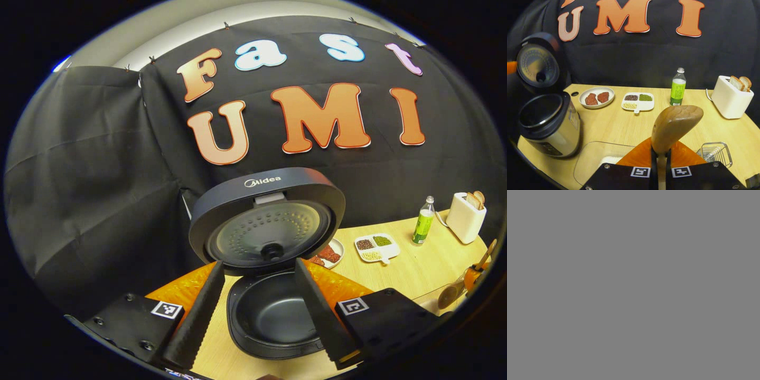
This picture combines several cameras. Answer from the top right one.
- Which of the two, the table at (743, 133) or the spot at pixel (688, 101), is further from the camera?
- the spot at pixel (688, 101)
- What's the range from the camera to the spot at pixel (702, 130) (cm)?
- about 34.7 centimetres
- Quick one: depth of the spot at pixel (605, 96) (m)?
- about 0.614 metres
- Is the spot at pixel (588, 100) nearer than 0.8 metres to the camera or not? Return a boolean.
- true
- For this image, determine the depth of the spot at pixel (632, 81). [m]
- about 0.756 metres
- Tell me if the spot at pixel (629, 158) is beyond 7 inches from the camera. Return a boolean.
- false
